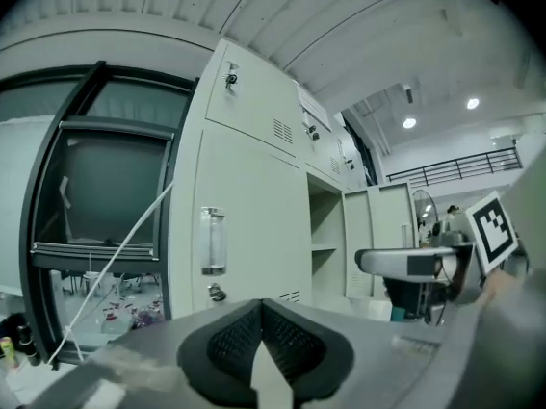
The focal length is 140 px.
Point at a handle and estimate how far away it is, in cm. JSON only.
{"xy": [214, 240], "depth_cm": 22.8}
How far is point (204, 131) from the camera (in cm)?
23.5
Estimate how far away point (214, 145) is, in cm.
24.4
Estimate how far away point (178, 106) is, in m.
0.916
